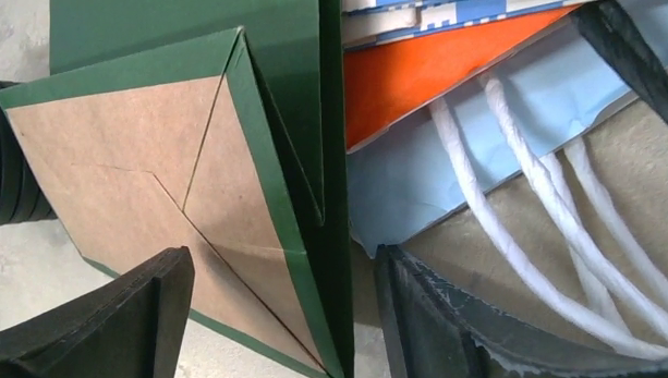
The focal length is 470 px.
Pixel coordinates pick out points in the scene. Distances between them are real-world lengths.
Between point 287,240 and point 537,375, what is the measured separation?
6.8 centimetres

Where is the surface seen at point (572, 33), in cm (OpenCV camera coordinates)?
(5.4, -3.6, 10.8)

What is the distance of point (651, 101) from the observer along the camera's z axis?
93 millimetres

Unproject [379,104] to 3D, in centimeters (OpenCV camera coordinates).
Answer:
(1.2, -2.3, 12.6)

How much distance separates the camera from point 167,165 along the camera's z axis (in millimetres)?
132

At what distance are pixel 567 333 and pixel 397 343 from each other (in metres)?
0.04

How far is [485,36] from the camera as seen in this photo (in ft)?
0.35

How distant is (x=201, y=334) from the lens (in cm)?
21.5

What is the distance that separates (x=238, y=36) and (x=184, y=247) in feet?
0.24

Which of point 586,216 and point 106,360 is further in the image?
point 586,216

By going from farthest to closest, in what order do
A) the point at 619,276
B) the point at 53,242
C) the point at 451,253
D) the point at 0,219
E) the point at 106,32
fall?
the point at 53,242
the point at 0,219
the point at 106,32
the point at 451,253
the point at 619,276

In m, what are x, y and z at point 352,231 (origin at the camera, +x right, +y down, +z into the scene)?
(0.006, 0.014, 0.157)

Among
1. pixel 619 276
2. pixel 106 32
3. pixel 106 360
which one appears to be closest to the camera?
pixel 106 360

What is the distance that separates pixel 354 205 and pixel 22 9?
31.0cm

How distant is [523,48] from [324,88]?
4.9 centimetres

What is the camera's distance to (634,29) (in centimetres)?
9.6

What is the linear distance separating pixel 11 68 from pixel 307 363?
1.088ft

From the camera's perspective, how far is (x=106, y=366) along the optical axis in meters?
0.08

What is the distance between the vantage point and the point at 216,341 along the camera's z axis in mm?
209

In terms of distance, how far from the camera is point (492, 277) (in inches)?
5.31

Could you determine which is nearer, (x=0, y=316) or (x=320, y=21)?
(x=320, y=21)

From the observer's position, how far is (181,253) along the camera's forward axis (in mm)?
133

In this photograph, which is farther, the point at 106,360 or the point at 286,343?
the point at 286,343
